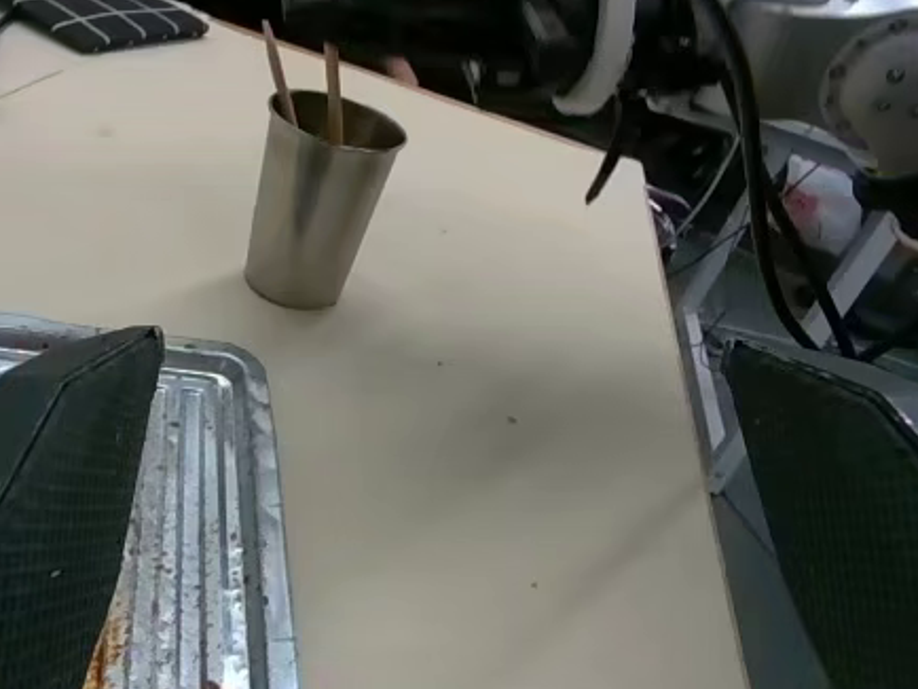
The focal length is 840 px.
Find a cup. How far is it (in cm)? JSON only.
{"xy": [318, 191], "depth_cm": 37.4}
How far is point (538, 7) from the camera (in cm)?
29.0
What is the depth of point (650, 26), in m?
0.312
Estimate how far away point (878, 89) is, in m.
0.309
